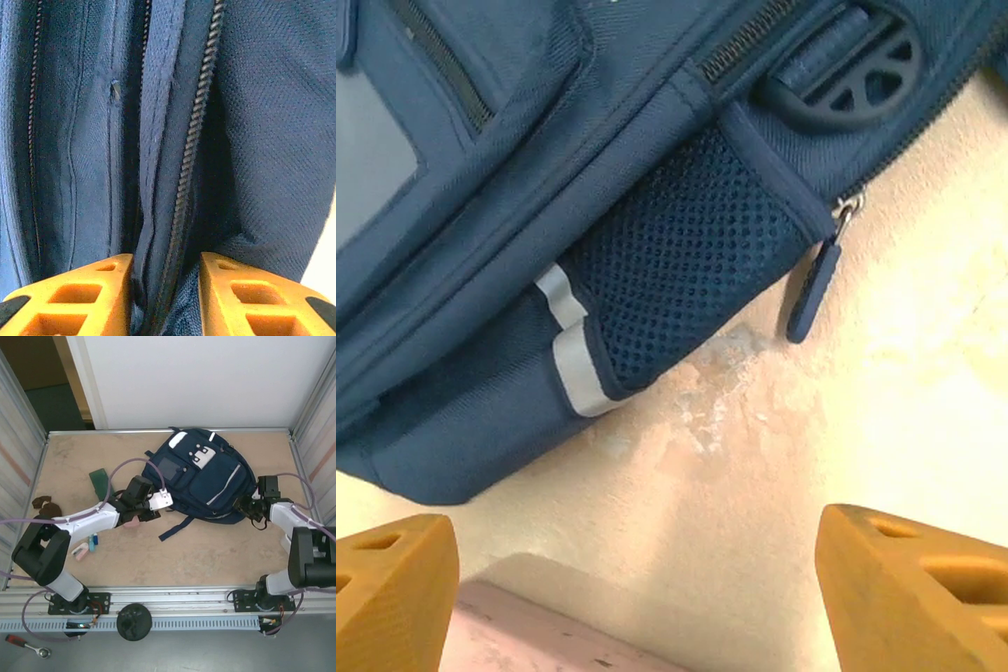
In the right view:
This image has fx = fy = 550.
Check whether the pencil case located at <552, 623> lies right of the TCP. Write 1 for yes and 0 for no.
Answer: 0
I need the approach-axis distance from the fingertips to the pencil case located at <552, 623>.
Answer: roughly 53 mm
